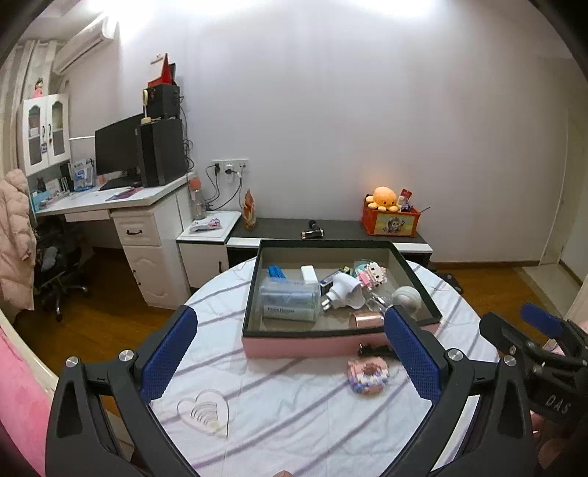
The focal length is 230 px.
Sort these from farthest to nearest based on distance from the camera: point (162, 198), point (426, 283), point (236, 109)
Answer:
point (236, 109)
point (162, 198)
point (426, 283)

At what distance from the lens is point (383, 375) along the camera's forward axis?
231 millimetres

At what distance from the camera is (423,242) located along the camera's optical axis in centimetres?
121.2

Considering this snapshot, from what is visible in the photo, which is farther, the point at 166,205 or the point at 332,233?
the point at 332,233

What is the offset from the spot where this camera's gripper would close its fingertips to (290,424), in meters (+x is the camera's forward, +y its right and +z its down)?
(0.064, 0.003, 0.173)

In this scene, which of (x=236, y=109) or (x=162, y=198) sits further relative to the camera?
(x=236, y=109)

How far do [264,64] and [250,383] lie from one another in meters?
1.48

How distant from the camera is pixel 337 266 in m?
0.47

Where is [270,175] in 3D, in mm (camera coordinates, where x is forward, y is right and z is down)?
(1376, -113, -417)

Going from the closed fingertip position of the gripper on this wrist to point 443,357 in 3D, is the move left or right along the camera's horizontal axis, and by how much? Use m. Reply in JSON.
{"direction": "right", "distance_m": 0.058}

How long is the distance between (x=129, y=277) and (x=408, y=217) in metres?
2.07

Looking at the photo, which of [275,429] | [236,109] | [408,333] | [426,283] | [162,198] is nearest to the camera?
[408,333]

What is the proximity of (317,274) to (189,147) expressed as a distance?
1304mm

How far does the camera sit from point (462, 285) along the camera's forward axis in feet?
4.65

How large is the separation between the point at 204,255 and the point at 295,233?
0.54 m

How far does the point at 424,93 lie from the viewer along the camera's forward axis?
1.04 metres

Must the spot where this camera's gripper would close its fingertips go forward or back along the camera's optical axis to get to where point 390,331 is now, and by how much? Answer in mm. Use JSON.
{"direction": "back", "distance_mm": 32}

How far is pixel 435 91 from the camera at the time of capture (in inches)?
39.87

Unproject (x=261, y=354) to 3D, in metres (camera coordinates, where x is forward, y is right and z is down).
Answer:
(0.277, -0.036, 0.153)

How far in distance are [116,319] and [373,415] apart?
1.57 metres

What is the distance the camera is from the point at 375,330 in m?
0.26

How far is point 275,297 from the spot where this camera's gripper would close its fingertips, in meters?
0.20

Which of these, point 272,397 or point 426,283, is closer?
point 272,397

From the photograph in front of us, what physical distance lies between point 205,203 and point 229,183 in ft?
0.76

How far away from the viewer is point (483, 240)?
1486 mm

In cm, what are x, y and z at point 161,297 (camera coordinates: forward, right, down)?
(120.9, -77.6, 34.2)

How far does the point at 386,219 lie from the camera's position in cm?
124.0
